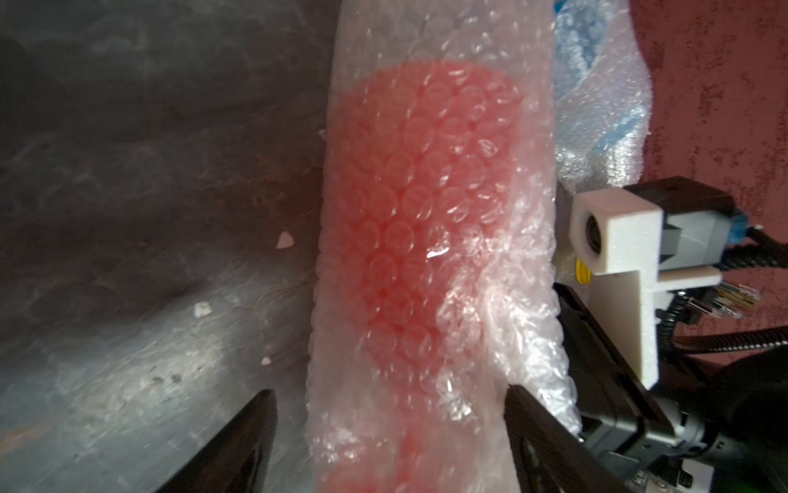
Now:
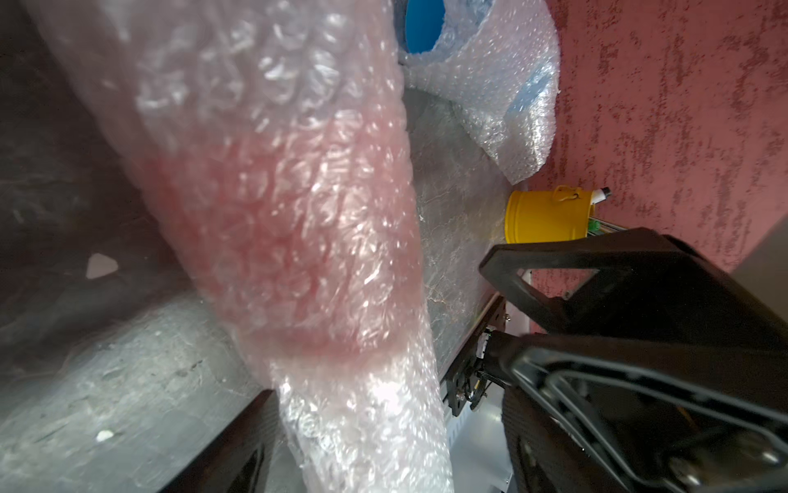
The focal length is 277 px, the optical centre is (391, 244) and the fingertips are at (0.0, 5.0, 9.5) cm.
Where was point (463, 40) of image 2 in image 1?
[561, 92]
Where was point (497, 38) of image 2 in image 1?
[593, 90]
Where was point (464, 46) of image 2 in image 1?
[562, 97]
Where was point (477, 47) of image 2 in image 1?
[574, 98]
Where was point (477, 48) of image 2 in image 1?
[574, 99]
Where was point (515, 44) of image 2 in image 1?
[608, 93]
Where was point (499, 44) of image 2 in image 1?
[594, 95]
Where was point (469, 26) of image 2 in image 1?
[566, 80]
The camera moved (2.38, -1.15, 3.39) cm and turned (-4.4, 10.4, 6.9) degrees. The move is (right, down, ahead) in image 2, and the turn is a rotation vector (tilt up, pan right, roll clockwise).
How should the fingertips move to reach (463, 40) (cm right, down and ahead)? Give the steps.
Match in image 1: (561, 92)
Lens distortion: small, but non-square pixels can throw off triangulation
Depth: about 14.3 cm
Right of the camera: about 3.7 cm
Down from the camera: about -9.9 cm
Offset = (right, down, depth) - fingertips = (3.7, -9.9, 14.3) - (0.0, 5.0, 9.5) = (3.7, -14.9, 4.8) cm
Between the fingers? no
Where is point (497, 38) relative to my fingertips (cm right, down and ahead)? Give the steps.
Match in image 1: (593, 90)
Lens distortion: small
Corrected for the turn = (593, 90) rotated by (4.4, -10.4, -6.9) degrees = (513, 59)
Shift in y = 59 - 38 = 21 px
Pixels from centre = 59 - 244 = -185 px
Depth = (focal length * move down - pixels from centre * move ahead) / shift = (277 * (-1.15) - (-185) * 3.39) / 21 = (-318.55 - (-627.15)) / 21 = 308.6 / 21 = 14.7 cm
Right of the camera: about 5.7 cm
Down from the camera: about -10.3 cm
Offset = (right, down, depth) - fingertips = (5.7, -10.3, 14.7) - (0.0, 5.0, 9.5) = (5.7, -15.3, 5.2) cm
Between the fingers? no
